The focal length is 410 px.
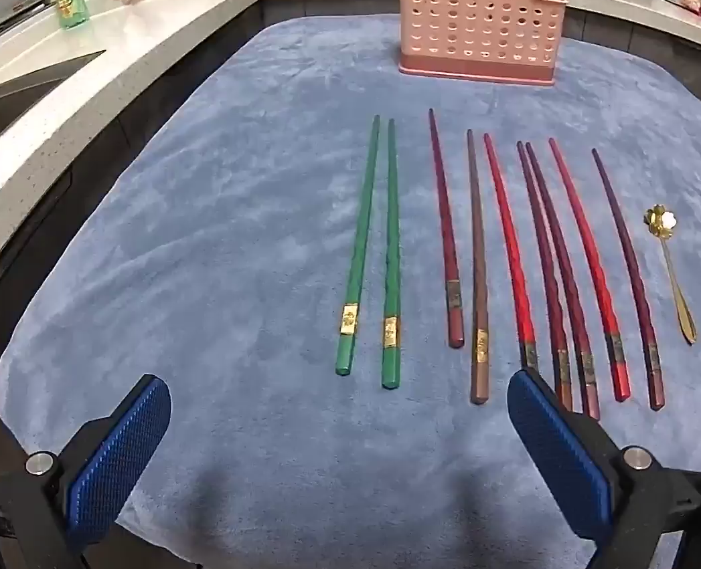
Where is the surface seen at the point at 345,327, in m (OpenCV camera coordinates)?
(-0.002, 0.023, 0.216)

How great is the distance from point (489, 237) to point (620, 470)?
204mm

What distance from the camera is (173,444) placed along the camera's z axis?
182 millimetres

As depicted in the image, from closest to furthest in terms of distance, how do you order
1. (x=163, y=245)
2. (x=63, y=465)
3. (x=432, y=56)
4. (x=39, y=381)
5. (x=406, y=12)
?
(x=63, y=465) < (x=39, y=381) < (x=163, y=245) < (x=406, y=12) < (x=432, y=56)

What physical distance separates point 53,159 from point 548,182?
1.398 ft

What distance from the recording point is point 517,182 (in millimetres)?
287

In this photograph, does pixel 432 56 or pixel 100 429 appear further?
pixel 432 56

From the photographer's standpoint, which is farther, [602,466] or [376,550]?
[376,550]

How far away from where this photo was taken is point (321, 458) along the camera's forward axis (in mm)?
178

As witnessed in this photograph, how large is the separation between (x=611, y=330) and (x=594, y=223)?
0.09m

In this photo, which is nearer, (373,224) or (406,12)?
(373,224)

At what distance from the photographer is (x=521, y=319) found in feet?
0.70

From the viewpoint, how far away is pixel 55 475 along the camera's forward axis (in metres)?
0.06

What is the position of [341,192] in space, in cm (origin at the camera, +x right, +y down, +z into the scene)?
(-0.6, -6.5, 28.6)

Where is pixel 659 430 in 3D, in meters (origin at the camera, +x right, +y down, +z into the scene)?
(0.166, 0.083, 0.166)

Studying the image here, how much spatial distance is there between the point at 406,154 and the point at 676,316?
0.774 ft

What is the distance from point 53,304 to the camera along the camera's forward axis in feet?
0.78

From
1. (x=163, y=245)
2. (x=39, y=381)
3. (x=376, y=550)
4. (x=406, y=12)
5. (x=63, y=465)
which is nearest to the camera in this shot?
(x=63, y=465)

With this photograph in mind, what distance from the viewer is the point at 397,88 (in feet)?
1.27

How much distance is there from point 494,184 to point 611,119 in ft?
0.69

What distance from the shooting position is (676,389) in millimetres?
178

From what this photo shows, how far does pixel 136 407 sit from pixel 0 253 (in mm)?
286

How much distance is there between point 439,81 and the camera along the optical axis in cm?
39.6
